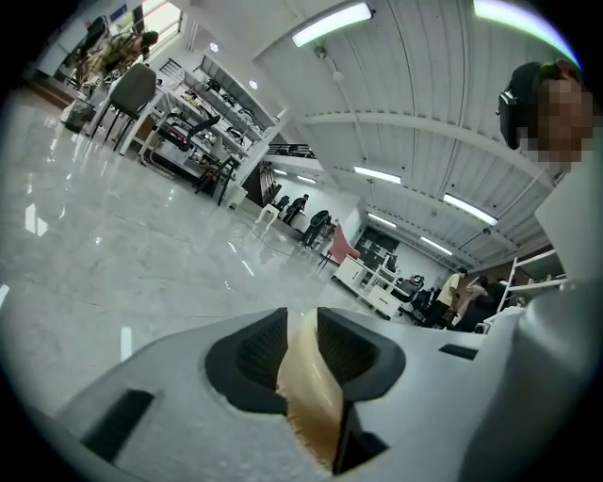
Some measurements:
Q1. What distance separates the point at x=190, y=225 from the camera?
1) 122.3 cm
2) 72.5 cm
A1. 2

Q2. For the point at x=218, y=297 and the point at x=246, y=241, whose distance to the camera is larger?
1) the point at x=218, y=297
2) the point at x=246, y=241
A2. 2

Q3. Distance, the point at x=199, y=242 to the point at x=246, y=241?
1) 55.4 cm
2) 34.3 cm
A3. 1

